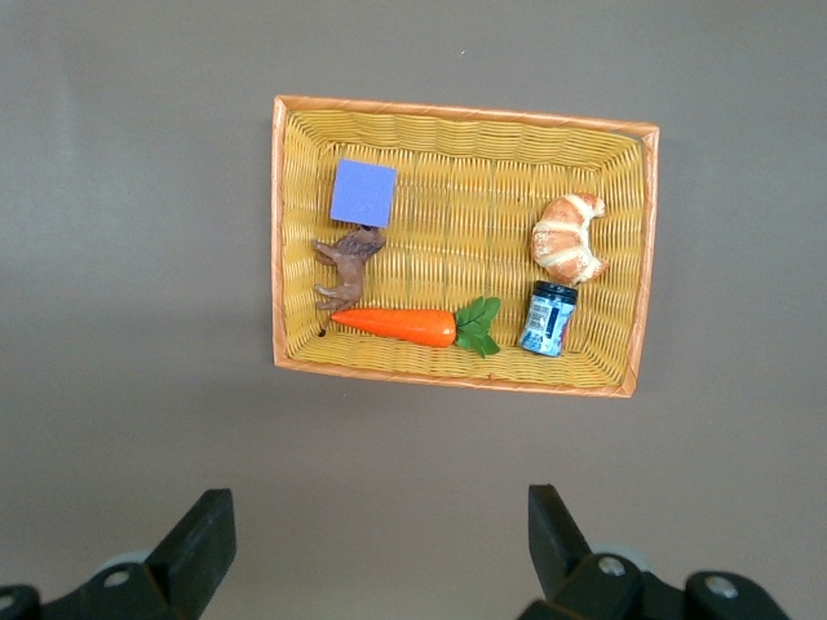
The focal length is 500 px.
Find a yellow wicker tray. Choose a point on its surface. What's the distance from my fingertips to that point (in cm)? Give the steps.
Where the fingertips would meet: pixel (383, 494), depth ~ 16.4 cm
Yellow wicker tray: pixel (478, 171), depth ~ 56.5 cm
Forward = object depth - fingertip depth = 56.5 - 16.4 = 40.1 cm
Right of the fingertips ~ 8.1 cm
Down from the fingertips ~ -21.9 cm
Total distance = sqrt(forward**2 + right**2 + down**2) = sqrt(40.1**2 + 8.1**2 + (-21.9)**2) = 46.4 cm
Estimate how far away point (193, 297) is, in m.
0.592
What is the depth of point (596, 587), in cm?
9.7
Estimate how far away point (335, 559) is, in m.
0.627
